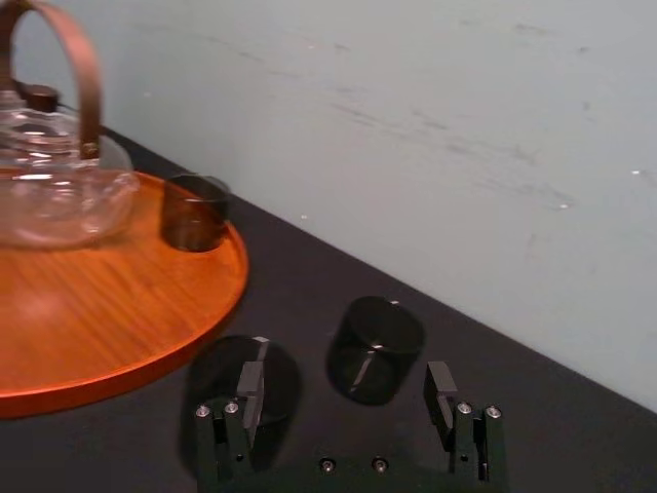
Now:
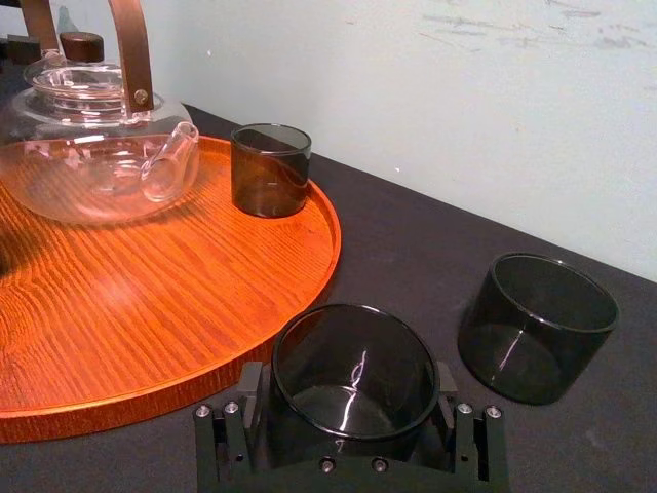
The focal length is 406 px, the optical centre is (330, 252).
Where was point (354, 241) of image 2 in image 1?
[259, 276]
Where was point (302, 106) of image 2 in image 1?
[229, 154]
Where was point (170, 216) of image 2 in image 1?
[103, 244]
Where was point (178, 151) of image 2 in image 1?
[117, 195]
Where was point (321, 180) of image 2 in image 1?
[239, 221]
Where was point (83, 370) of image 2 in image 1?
[22, 366]
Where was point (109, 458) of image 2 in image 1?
[43, 432]
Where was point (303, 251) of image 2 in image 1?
[215, 281]
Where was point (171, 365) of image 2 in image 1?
[97, 365]
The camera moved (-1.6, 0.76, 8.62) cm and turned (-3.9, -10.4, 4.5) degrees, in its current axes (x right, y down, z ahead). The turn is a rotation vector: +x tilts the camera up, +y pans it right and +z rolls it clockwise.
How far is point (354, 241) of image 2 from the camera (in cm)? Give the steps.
Same point in image 1: (259, 276)
Lens distortion: small
Without the rotation = (259, 276) rotated by (3.9, 10.4, -4.5) degrees = (334, 251)
Shift in x = 334 - 354 = -20 px
Pixels from centre = 334 - 330 = 4 px
Depth = (focal length · move right - pixels from centre · move ahead) / shift = (406 · (-1.6) - 4 · 8.62) / (-20) = (-649.6 - 34.48) / (-20) = -684.08 / (-20) = 34.2 cm
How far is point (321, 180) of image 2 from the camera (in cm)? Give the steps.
Same point in image 1: (239, 221)
Lens distortion: small
Without the rotation = (239, 221) rotated by (3.9, 10.4, -4.5) degrees = (311, 198)
Shift in y = 198 - 180 = 18 px
Pixels from centre = 198 - 252 = -54 px
Depth = (focal length · move down - pixels from centre · move ahead) / shift = (406 · 0.76 - (-54) · 8.62) / 18 = (308.56 - (-465.48)) / 18 = 774.04 / 18 = 43.0 cm
